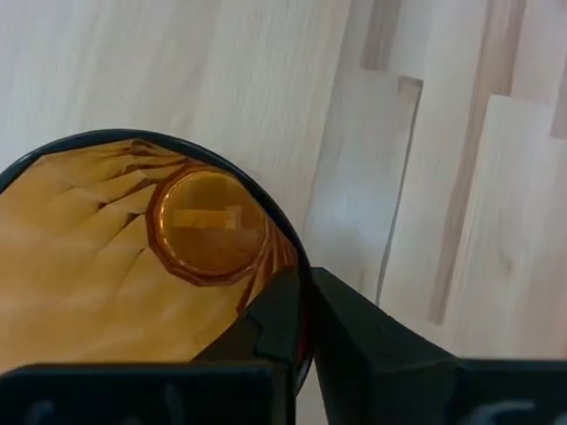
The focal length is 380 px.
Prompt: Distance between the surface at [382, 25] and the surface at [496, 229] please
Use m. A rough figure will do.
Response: Just about 0.15 m.

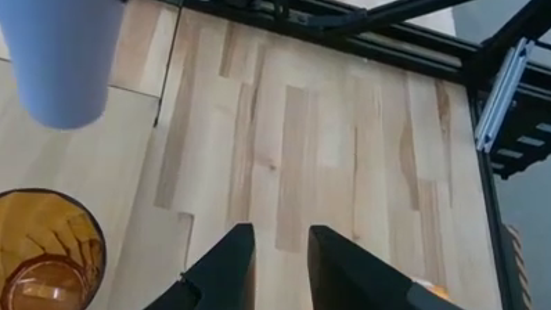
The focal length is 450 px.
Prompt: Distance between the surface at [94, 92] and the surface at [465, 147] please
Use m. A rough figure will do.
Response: Just about 0.51 m.

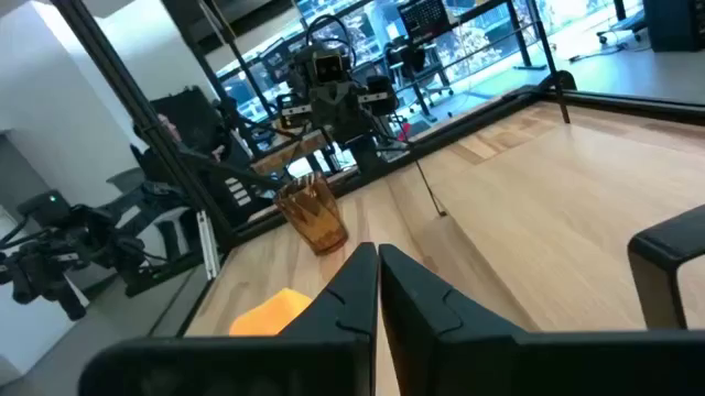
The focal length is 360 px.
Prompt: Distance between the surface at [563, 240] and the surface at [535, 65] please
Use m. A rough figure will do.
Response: Just about 4.99 m.

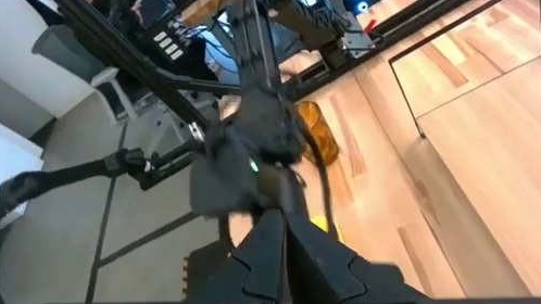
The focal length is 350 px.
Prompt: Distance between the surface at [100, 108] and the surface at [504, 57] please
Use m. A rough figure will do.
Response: Just about 4.35 m.

